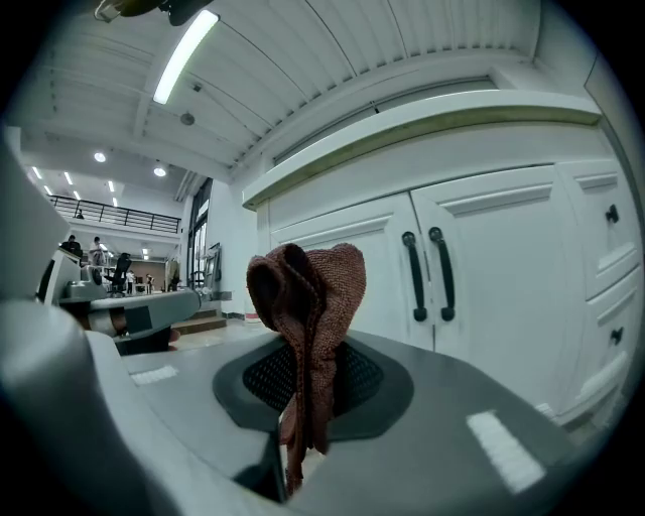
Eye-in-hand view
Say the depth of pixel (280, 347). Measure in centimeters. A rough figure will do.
7 centimeters

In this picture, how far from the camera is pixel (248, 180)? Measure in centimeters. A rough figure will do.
237 centimeters

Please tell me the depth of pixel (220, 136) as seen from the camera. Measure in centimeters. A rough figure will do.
188 centimeters

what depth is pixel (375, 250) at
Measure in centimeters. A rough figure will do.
23 centimeters

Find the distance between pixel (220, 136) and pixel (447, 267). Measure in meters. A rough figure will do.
3.20 meters

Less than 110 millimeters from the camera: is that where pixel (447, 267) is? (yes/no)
no

